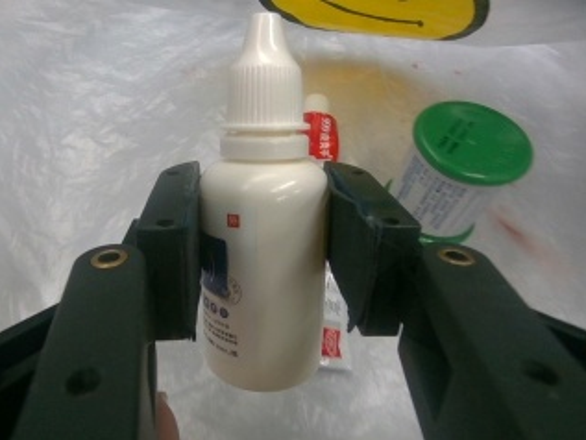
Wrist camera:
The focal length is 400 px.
**Question:** the green lid @ (472, 143), width
[A] 3.8 cm [B] 2.4 cm
**Answer:** A

**Question:** Depth check: which is nearer the camera, the small white plastic dropper bottle or the green lid @ (472, 143)?
[A] the green lid [B] the small white plastic dropper bottle
**Answer:** B

